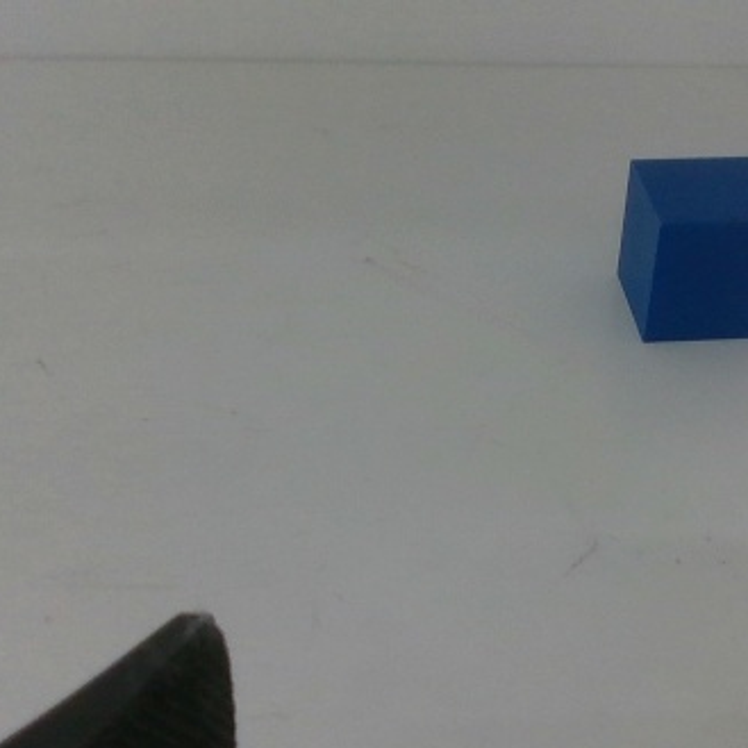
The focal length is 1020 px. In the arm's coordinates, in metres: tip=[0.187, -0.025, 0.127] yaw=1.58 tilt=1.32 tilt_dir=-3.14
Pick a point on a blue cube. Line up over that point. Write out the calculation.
Blue cube: pixel (708, 242)
Spot straight below the gripper: below the picture
Gap right in the picture: about 0.070 m
Gap up in the picture: about 0.249 m
Picture right, in the arm's axes = (cos(yaw), sin(yaw)) = (cos(1.58), sin(1.58)) = (-0.009, 1.000)
Picture up, in the arm's axes = (-sin(yaw), cos(yaw)) = (-1.000, -0.009)
Move = gap right * picture right + gap up * picture up = 0.070 * (-0.009, 1.000) + 0.249 * (-1.000, -0.009) = (-0.250, 0.068) m
Target = tip + move = (0.187, -0.025) + (-0.250, 0.068) = (-0.063, 0.043) m
Length of the move = sqrt((-0.250)^2 + 0.068^2) = 0.259 m
Lined up before the move (within 0.02 m)? 0.259 >= 0.02, so no
